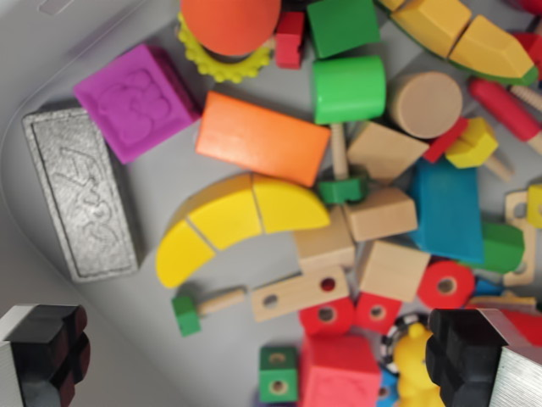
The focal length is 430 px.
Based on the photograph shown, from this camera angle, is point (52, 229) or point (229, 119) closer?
point (229, 119)

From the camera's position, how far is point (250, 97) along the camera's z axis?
0.317 metres

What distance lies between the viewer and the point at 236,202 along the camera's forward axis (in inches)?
12.13

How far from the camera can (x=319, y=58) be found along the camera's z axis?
29.9cm

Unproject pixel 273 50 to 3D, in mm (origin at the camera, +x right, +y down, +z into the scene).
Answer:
(-3, -110, 307)

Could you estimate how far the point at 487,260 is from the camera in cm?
31.8

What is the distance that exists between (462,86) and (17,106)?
0.314 m

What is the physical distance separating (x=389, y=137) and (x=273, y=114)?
8.2 centimetres

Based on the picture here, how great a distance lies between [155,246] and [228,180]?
3.24 inches

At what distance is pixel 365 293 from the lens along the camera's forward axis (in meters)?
0.356

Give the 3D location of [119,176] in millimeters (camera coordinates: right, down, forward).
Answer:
(-117, -21, 319)

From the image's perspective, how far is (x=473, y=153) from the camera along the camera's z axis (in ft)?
0.983

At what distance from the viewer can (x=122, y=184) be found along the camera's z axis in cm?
32.1

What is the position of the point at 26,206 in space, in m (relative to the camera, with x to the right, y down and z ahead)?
(-0.185, 0.001, 0.318)

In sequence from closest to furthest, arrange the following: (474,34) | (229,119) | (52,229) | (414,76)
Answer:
(474,34), (414,76), (229,119), (52,229)

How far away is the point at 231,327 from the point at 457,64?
271 millimetres

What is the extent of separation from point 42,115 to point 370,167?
0.231 meters

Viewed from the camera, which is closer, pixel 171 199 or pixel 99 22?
pixel 99 22

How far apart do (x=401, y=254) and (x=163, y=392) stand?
0.227 meters

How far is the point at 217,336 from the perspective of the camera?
0.376 metres

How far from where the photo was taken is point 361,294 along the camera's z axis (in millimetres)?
360

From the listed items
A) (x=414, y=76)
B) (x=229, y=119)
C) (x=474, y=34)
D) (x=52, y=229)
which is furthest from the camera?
(x=52, y=229)

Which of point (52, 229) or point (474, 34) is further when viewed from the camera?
point (52, 229)
